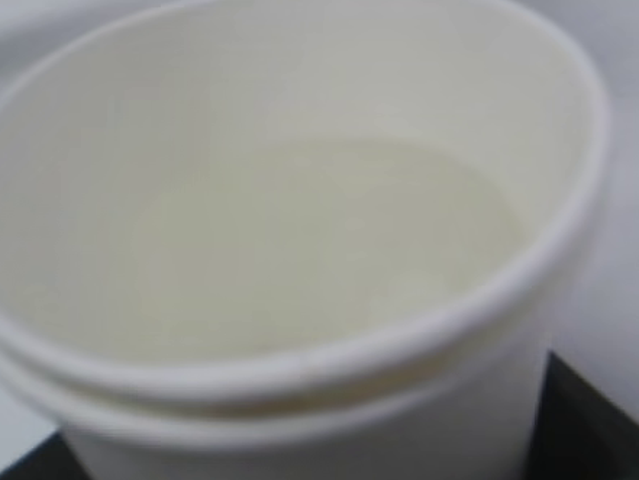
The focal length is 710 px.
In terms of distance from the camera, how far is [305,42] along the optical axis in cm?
10.8

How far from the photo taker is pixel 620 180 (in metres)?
0.222

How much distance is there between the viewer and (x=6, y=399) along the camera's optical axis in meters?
0.197

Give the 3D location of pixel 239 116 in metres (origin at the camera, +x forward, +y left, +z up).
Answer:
(0.114, 0.013, 0.020)

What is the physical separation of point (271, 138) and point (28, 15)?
14.65 inches

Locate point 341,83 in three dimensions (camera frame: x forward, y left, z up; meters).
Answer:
(0.111, -0.003, 0.024)

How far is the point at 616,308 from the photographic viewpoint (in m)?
0.183

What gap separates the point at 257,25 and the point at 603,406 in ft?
0.237

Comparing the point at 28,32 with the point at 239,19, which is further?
the point at 28,32

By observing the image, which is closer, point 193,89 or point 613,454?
point 613,454

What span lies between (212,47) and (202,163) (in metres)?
0.019

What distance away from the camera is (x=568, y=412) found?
0.091 m

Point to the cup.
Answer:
[303, 466]

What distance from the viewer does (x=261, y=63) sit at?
0.110 meters

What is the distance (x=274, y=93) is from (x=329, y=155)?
1.3cm

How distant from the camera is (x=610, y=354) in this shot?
0.172 m

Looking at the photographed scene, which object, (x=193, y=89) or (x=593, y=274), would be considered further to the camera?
(x=593, y=274)

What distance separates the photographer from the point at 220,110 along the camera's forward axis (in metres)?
0.113
